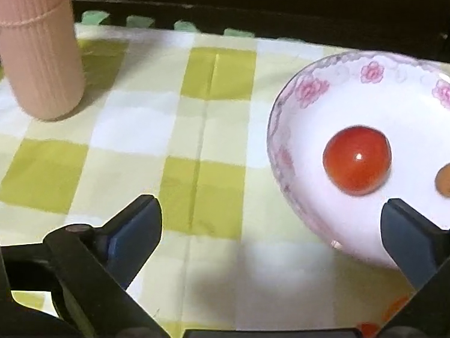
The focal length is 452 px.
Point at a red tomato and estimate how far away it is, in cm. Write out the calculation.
Location: (357, 159)
Edges: (357, 125), (357, 196)
Apparent span = 196 − 125 = 71 px
Real span ≈ 4.5 cm
Distance from the camera = focal length × real span / apparent span = 452 × 4.5 / 71 = 28.6 cm
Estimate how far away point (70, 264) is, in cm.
8.4
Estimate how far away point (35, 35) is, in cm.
25.1
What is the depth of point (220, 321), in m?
0.23
